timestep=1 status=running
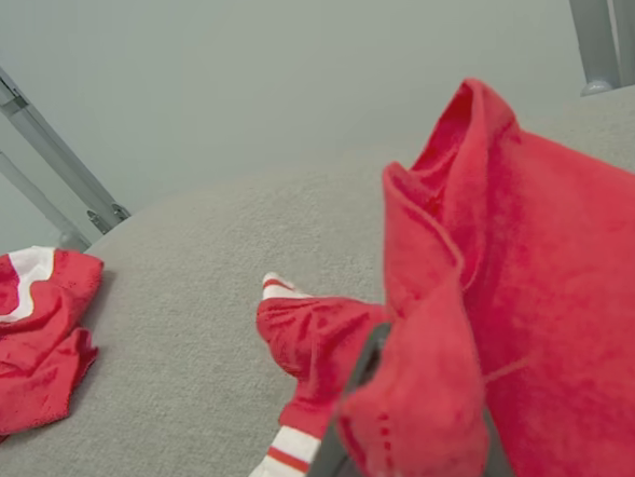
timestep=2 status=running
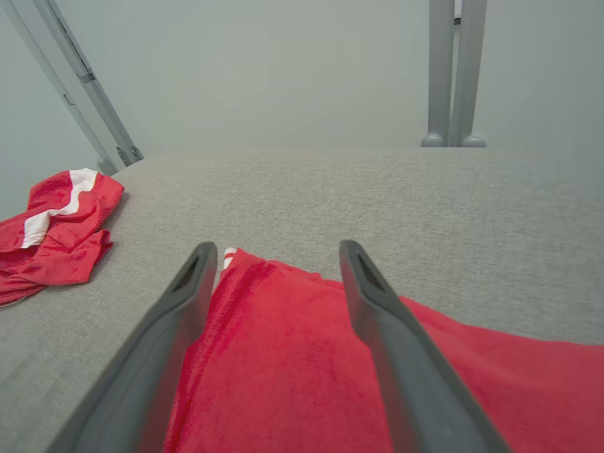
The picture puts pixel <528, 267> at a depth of 20 centimetres.
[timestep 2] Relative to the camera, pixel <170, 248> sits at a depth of 29 centimetres.
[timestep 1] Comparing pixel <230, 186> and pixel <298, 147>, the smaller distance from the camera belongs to pixel <230, 186>.
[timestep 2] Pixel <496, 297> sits 19 centimetres from the camera.
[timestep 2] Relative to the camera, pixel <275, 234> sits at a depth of 27 centimetres.
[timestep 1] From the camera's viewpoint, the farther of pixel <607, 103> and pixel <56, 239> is pixel <56, 239>.
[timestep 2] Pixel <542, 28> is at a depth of 47 centimetres.
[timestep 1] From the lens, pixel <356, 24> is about 72 centimetres away.
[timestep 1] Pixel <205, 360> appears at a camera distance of 30 centimetres.
